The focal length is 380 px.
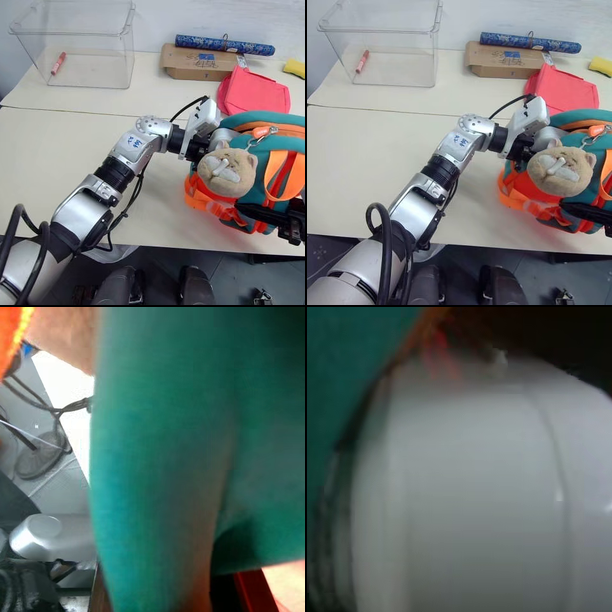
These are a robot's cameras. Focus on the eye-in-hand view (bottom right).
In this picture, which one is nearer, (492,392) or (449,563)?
(449,563)

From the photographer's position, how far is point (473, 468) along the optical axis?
59 millimetres

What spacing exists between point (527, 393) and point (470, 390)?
11 millimetres

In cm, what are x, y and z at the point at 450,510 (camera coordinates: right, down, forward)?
(-0.1, 0.7, 5.4)

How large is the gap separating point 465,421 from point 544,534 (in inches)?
0.88

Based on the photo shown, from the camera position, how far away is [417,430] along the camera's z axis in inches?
2.40

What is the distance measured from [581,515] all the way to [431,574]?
0.023 metres

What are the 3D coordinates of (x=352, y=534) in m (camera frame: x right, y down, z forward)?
(-0.017, 0.012, 0.058)

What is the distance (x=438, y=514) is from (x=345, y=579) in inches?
0.75

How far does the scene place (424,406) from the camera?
6.5cm

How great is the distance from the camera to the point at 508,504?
2.20 inches

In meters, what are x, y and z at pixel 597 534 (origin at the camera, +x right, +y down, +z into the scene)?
(0.019, 0.011, 0.056)

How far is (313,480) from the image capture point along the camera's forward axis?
0.190ft

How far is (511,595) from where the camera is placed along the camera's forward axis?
0.053 meters

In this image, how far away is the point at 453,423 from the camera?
0.209 ft

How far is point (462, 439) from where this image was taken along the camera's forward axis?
6.2 centimetres

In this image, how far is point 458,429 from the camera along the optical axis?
0.063 metres

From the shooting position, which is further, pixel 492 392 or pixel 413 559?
pixel 492 392
